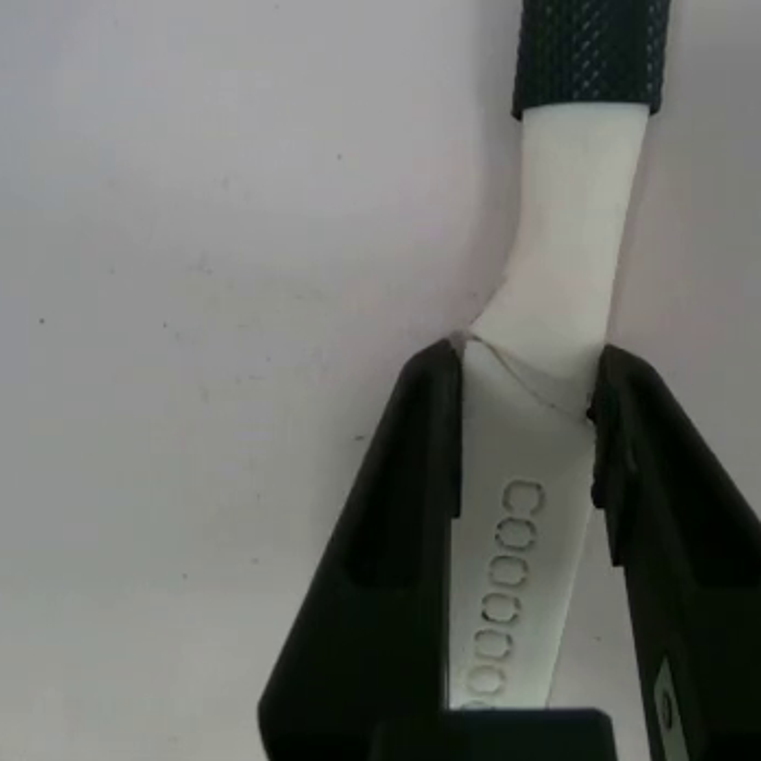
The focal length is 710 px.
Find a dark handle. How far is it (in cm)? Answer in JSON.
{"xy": [592, 57], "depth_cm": 10.0}
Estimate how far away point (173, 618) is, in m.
0.119
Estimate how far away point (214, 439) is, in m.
0.112
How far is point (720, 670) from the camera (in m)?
0.071
